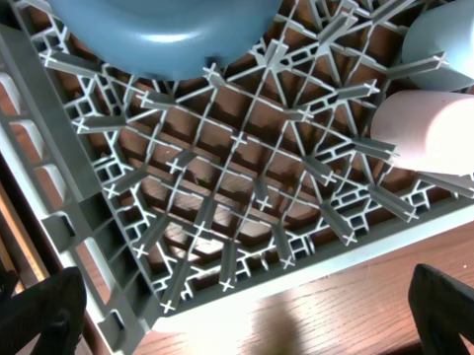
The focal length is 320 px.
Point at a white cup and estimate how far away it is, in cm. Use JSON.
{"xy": [443, 127], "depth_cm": 22.4}
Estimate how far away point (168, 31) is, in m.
0.224
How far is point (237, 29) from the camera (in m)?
0.237
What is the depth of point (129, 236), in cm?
33.4
